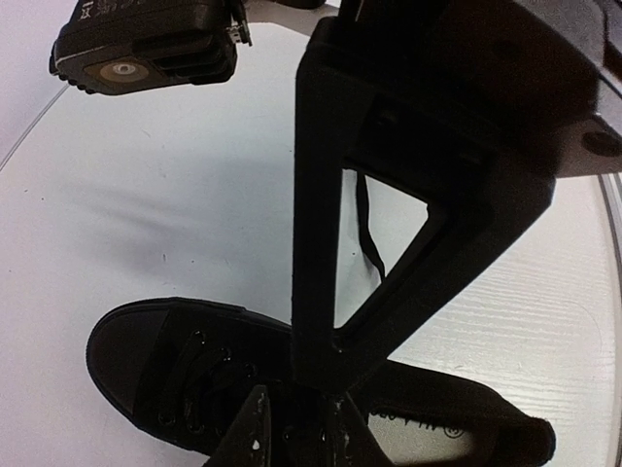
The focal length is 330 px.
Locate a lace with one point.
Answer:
[365, 232]

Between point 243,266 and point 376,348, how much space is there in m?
0.158

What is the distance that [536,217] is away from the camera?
0.063 metres

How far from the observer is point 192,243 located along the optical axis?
23.7 cm

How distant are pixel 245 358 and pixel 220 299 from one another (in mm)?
66

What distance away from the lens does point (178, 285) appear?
221 millimetres

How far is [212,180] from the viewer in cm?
26.6

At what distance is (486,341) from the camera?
186mm

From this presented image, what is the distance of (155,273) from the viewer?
226 mm

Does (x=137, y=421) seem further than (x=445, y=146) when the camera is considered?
Yes

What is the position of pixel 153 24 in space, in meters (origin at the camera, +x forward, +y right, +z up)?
(0.061, -0.034, 0.047)

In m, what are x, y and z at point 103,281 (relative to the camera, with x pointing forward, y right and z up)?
(0.225, -0.156, -0.042)

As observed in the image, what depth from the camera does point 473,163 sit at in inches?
2.53

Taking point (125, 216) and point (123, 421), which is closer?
point (123, 421)

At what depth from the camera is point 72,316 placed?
211mm

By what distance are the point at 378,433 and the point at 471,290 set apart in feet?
0.375

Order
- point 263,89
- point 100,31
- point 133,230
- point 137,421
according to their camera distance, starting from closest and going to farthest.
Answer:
point 100,31 < point 137,421 < point 133,230 < point 263,89

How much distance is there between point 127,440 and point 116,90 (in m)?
0.206
